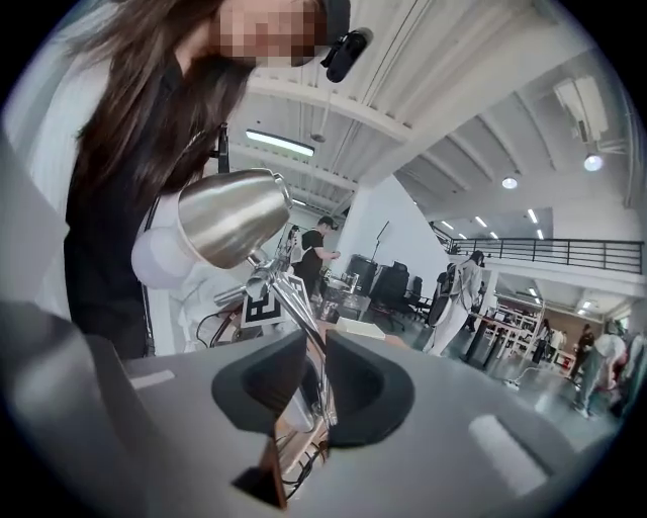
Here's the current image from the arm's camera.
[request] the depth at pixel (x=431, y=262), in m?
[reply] 4.038
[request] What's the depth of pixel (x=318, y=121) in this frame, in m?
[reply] 1.795
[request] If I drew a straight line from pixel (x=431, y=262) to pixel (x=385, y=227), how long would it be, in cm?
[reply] 265.1
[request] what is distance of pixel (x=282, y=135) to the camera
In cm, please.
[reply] 229.6
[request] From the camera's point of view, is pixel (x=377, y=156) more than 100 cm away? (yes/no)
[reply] Yes.
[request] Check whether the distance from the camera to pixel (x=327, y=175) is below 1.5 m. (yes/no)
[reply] No.
